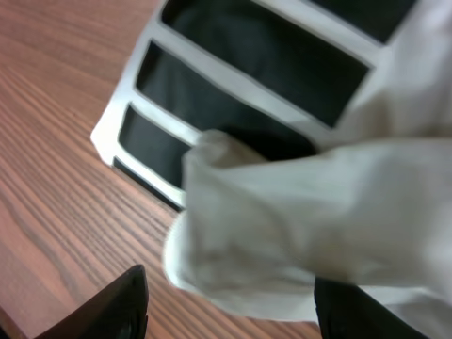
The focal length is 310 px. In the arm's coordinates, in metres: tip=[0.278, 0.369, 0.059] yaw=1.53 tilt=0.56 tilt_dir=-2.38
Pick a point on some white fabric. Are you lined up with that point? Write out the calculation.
White fabric: at (401, 215)
Spot straight below the gripper: (240, 278)
Offset right in the image ≈ 0.044 m
Offset up in the image ≈ 0.024 m
Image right, in the arm's axes = (cos(yaw), sin(yaw)) = (cos(1.53), sin(1.53)) = (0.041, 0.999)
Image up, in the arm's axes = (-sin(yaw), cos(yaw)) = (-0.999, 0.041)
Move = offset right · image right + offset up · image up = 0.044 · (0.041, 0.999) + 0.024 · (-0.999, 0.041) = (-0.022, 0.045) m
Target = tip + move = (0.278, 0.369) + (-0.022, 0.045) = (0.256, 0.414) m
Distance to move = √((-0.022)² + 0.045²) = 0.050 m
Lined up (within 0.02 m)? 0.050 ≥ 0.02, so no
